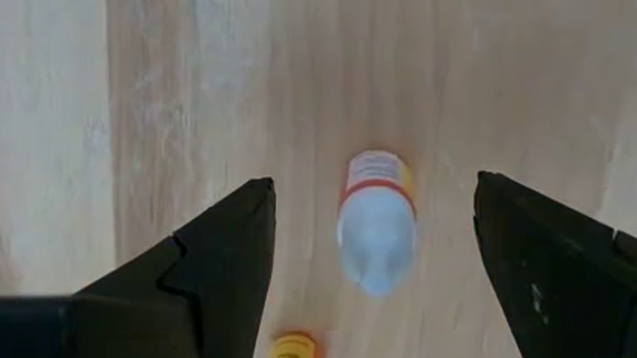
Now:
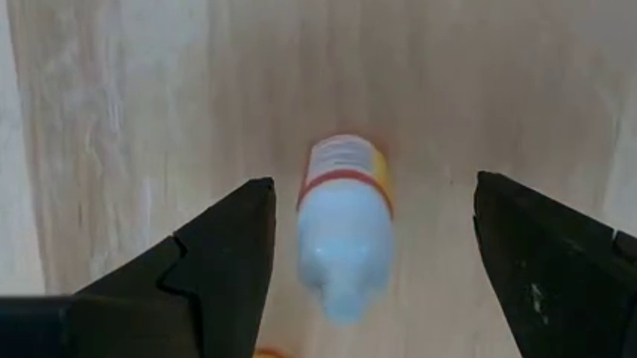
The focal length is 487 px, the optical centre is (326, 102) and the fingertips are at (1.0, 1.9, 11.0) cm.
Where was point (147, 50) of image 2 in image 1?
[218, 73]
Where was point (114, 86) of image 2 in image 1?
[189, 101]
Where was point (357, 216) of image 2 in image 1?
[387, 214]
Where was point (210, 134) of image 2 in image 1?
[265, 144]
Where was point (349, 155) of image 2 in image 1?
[382, 167]
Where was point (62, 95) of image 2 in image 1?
[145, 107]
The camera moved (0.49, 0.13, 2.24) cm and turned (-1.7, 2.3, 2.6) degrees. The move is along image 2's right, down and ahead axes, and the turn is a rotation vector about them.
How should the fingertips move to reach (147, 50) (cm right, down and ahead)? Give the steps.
Match in image 1: (218, 73)
Lens distortion: small
Without the rotation = (218, 73) rotated by (1.7, -2.3, -2.6) degrees = (195, 64)
Disparity in x = 195 - 147 = 48 px
Pixels from centre = 195 - 326 = -131 px
Depth = (focal length * move right - pixels from centre * move ahead) / disparity = (487 * 0.49 - (-131) * 2.24) / 48 = (238.63 - (-293.44)) / 48 = 532.07 / 48 = 11.1 cm
Right of the camera = (x - centre x) * depth / focal length = (147 - 326) * 11.1 / 487 = -4.1 cm
Down from the camera = (y - centre y) * depth / focal length = (50 - 102) * 11.1 / 487 = -1.2 cm
From the fingertips = (right, down, depth) - fingertips = (-4.1, -1.2, 11.1) - (1.0, 1.9, 11.0) = (-5.1, -3.1, 0.1) cm
Between the fingers? no
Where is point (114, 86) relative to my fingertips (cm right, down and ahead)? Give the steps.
Match in image 1: (189, 101)
Lens distortion: small
Without the rotation = (189, 101) rotated by (1.7, -2.3, -2.6) degrees = (167, 93)
Disparity in x = 167 - 114 = 53 px
Pixels from centre = 167 - 326 = -159 px
Depth = (focal length * move right - pixels from centre * move ahead) / disparity = (487 * 0.49 - (-159) * 2.24) / 53 = (238.63 - (-356.16)) / 53 = 594.79 / 53 = 11.2 cm
Right of the camera = (x - centre x) * depth / focal length = (114 - 326) * 11.2 / 487 = -4.9 cm
Down from the camera = (y - centre y) * depth / focal length = (86 - 102) * 11.2 / 487 = -0.4 cm
From the fingertips = (right, down, depth) - fingertips = (-4.9, -0.4, 11.2) - (1.0, 1.9, 11.0) = (-5.9, -2.3, 0.2) cm
Between the fingers? no
